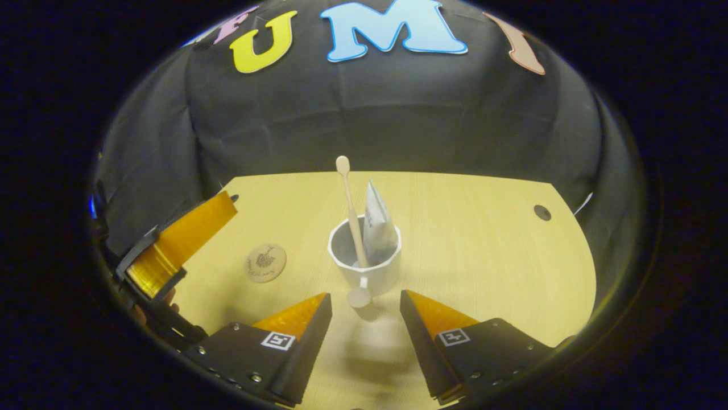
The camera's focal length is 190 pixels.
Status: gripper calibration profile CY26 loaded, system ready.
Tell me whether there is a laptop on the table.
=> No, there is no laptop on the table.
From this vantage point, how far off is the round wooden coaster located at x=265, y=262? Give it in cm. A rough figure will do.
=> Roughly 28 cm.
Which has more distance from the camera: the surface at x=380, y=144 or the light wooden desktop located at x=483, y=256?
=> The surface at x=380, y=144.
how far past the surface at x=417, y=209 is the surface at x=417, y=160, depth-wise
Give it in cm. A rough figure will do.
=> Roughly 11 cm.
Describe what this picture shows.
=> A fisheye view shows gripper jaws with orange fingers over a light wooden table holding a white cup with a toothbrush and a tube in it, with colorful letters on a dark curtain behind.
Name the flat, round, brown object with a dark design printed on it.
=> A round wooden coaster
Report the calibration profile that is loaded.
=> CY26
Is it more than 50 cm from the camera to the surface at x=245, y=270?
=> No.
